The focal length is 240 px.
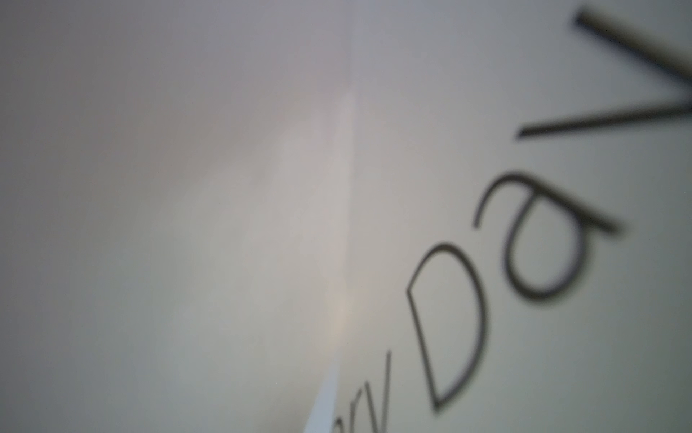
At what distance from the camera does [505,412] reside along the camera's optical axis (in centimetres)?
6.6

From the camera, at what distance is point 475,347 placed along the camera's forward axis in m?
0.074

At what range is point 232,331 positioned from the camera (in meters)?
0.192

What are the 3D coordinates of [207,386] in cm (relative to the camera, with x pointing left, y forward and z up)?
(4.2, 7.2, -4.9)

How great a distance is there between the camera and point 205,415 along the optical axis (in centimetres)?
8.0

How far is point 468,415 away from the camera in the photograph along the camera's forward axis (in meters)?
0.074

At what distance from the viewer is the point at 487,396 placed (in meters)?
0.069

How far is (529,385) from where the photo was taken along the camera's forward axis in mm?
58

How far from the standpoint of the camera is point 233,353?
8.7 centimetres

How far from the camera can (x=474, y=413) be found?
0.072 meters
